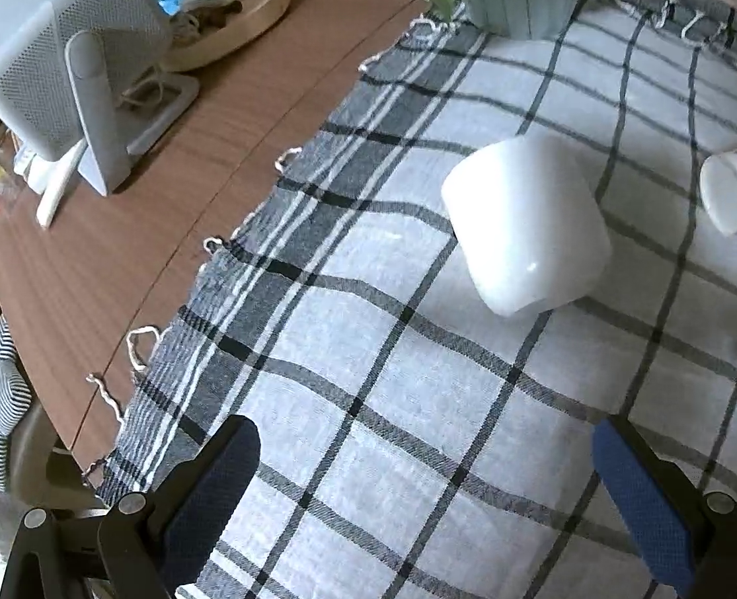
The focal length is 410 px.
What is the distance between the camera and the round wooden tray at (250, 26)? 34.1 cm
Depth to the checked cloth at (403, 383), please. 19.3 cm
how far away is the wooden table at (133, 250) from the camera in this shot 28.1 cm
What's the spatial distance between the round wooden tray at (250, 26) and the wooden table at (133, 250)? 25.5 cm
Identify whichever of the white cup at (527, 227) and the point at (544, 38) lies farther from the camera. the point at (544, 38)
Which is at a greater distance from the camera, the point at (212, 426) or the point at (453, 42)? the point at (453, 42)
